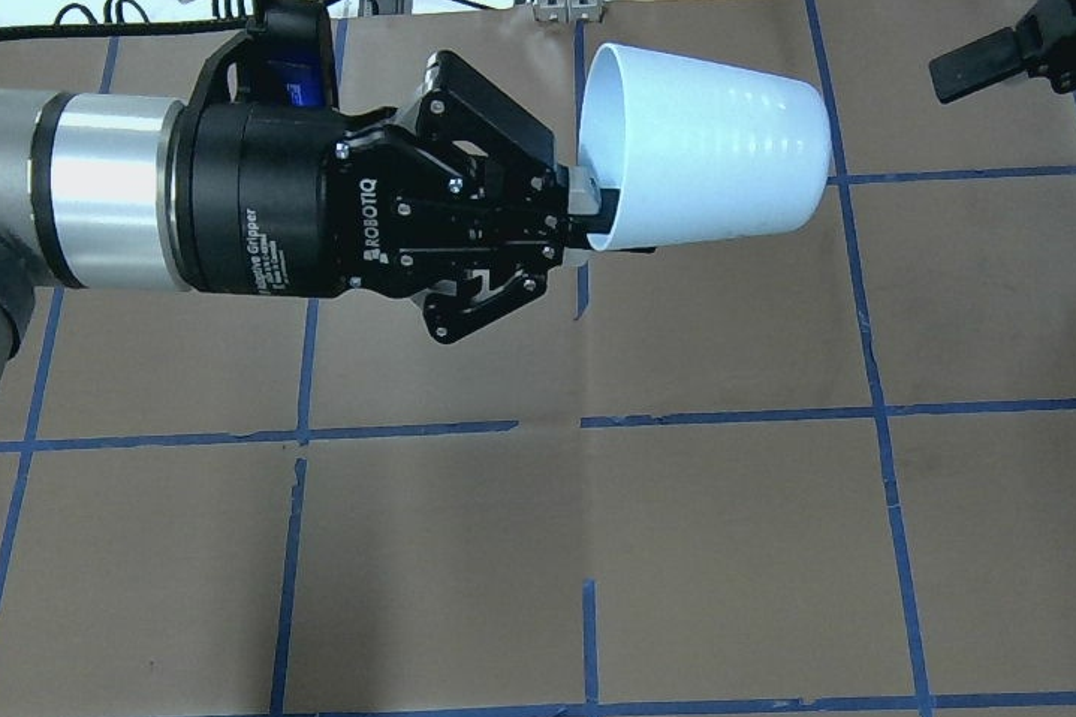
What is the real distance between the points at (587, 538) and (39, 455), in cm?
47.8
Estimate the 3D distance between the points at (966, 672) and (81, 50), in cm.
104.1
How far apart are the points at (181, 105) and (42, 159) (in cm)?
5.3
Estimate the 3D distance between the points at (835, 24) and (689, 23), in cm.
14.6
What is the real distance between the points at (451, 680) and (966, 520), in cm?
42.4
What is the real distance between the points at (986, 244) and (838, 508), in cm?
29.5
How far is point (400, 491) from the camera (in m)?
0.87
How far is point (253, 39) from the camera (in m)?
0.44
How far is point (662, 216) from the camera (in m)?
0.39
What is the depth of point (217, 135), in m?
0.39
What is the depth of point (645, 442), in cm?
87.2
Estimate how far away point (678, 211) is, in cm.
38.1
